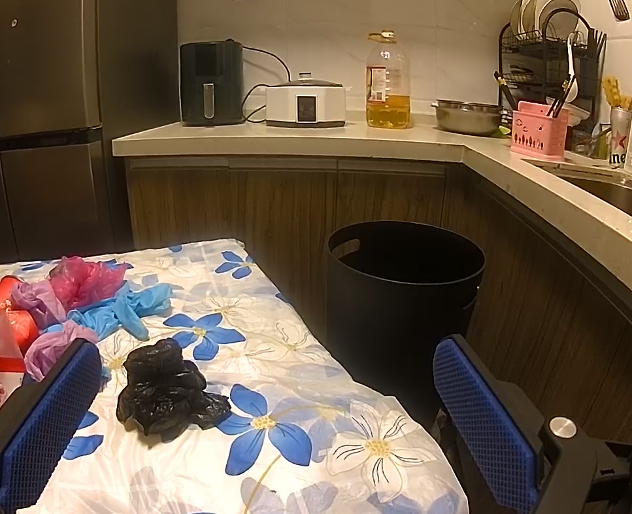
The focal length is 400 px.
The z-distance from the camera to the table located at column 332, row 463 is 0.31m.
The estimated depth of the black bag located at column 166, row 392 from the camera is 0.32m.
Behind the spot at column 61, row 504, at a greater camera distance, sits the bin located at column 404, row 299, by 0.23m.
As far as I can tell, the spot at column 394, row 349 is 0.49m from the camera.
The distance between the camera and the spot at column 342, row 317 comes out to 0.52m.
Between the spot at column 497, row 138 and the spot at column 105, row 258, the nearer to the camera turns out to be the spot at column 105, row 258.
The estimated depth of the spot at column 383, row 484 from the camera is 0.29m.
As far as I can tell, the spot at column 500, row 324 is 0.78m from the camera.
